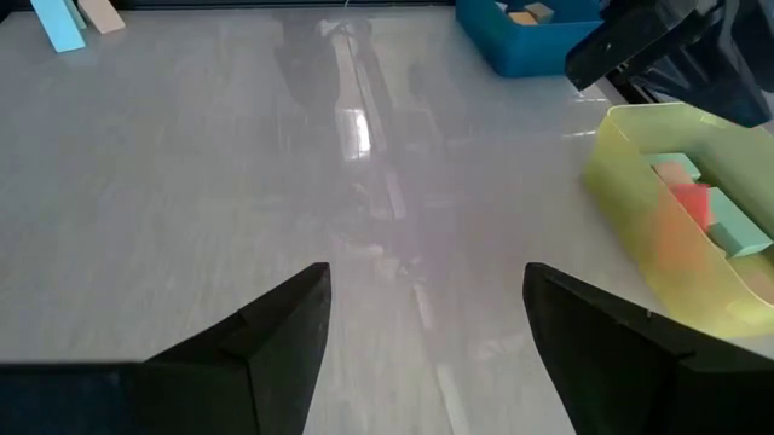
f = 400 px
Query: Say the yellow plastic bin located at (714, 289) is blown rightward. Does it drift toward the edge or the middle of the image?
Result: The edge
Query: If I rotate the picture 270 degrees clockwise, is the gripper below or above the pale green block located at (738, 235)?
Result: Below
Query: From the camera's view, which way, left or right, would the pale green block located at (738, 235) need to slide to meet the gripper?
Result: Left
